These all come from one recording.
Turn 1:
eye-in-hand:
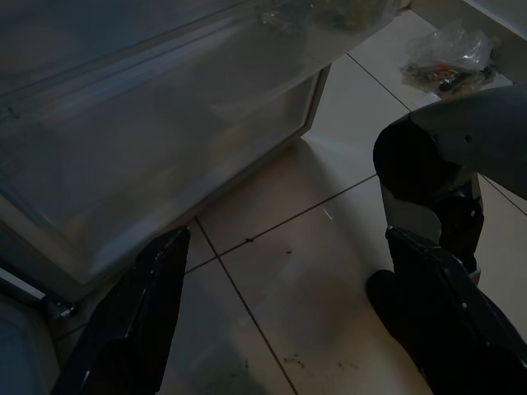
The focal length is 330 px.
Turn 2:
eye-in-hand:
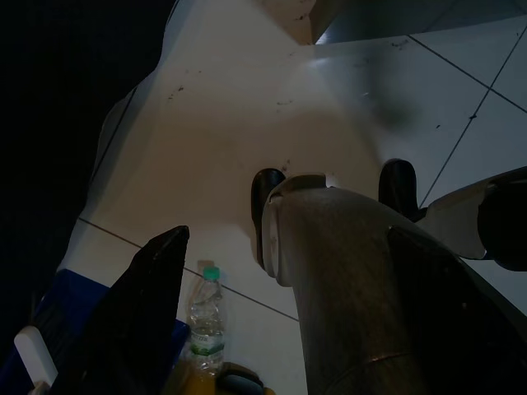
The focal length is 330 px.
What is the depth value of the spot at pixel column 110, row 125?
In this image, the depth of the spot at pixel column 110, row 125 is roughly 55.4 centimetres.
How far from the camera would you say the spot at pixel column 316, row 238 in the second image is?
The depth of the spot at pixel column 316, row 238 in the second image is 16.0 centimetres.
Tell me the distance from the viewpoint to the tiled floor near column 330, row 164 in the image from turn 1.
Seen from the camera, the tiled floor near column 330, row 164 in the image from turn 1 lies at a depth of 71.6 centimetres.
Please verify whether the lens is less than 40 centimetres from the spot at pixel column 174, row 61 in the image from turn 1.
Yes.
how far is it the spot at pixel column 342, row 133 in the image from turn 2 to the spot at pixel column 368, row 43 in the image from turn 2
The distance from the spot at pixel column 342, row 133 in the image from turn 2 to the spot at pixel column 368, row 43 in the image from turn 2 is 16.6 centimetres.
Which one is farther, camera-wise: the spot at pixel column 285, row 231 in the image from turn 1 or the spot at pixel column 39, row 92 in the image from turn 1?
Looking at the spot at pixel column 285, row 231 in the image from turn 1 and the spot at pixel column 39, row 92 in the image from turn 1, the one further back is the spot at pixel column 285, row 231 in the image from turn 1.
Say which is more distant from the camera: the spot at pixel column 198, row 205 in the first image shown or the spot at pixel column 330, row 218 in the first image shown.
From the camera's viewpoint, the farther of the spot at pixel column 198, row 205 in the first image shown and the spot at pixel column 330, row 218 in the first image shown is the spot at pixel column 330, row 218 in the first image shown.
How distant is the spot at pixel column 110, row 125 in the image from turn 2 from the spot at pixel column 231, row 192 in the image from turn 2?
Between the spot at pixel column 231, row 192 in the image from turn 2 and the spot at pixel column 110, row 125 in the image from turn 2, the distance is 23.5 centimetres.
